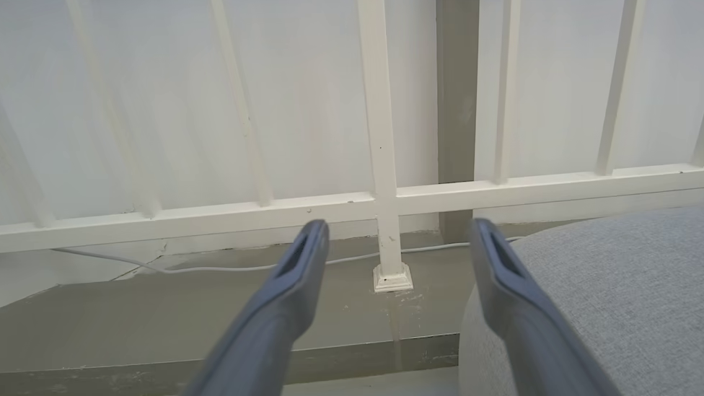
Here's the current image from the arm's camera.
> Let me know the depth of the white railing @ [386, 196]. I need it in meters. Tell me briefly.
Maybe 0.598 m.
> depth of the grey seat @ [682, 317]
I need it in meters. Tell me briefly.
It's about 0.186 m away.
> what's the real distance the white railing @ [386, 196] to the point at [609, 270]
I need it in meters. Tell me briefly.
Roughly 0.386 m in a straight line.
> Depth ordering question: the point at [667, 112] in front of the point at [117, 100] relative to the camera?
No
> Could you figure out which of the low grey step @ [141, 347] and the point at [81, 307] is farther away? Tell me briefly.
That would be the point at [81, 307].
